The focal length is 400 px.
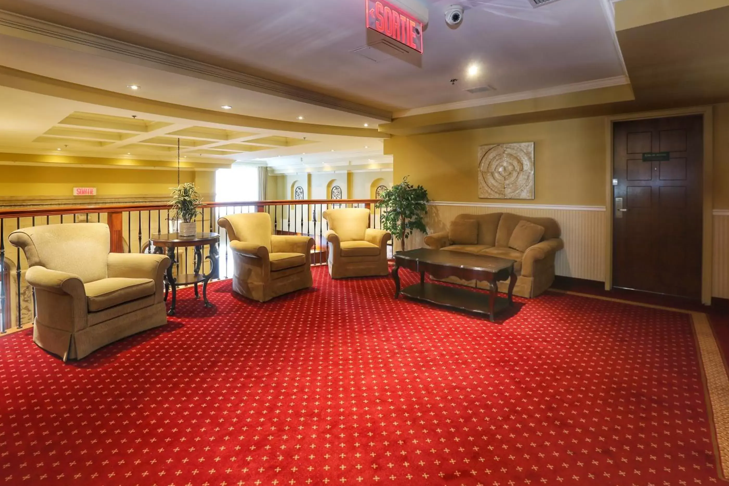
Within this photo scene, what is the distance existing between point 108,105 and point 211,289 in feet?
8.43

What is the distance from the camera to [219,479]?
1.86 m

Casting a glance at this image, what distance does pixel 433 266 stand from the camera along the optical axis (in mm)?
4398

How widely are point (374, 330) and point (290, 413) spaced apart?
1520 millimetres

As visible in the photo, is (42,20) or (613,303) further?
(613,303)

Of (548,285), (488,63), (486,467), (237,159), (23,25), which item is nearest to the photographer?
(486,467)

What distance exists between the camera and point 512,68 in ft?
14.5

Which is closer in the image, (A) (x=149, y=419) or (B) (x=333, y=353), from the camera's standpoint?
(A) (x=149, y=419)

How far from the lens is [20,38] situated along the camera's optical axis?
3.05 meters

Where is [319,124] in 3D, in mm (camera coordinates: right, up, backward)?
(-833, 2158, -7306)

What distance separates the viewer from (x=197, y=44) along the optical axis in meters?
3.70

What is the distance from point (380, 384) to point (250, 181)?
48.5 ft

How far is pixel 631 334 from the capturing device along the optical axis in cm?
375

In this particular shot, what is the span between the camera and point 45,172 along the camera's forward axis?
35.2ft

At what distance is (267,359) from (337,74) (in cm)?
327

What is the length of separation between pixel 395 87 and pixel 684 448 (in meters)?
4.57

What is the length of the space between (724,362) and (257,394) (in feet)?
11.6

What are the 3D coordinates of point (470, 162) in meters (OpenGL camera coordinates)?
(1.76, 1.34, -6.70)

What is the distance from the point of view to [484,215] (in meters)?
6.22

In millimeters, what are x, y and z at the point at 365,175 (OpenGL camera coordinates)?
(36, 2553, -15165)

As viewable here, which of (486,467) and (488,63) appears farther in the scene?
(488,63)

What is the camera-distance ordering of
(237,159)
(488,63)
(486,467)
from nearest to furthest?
(486,467) < (488,63) < (237,159)

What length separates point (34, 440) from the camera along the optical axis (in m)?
2.12
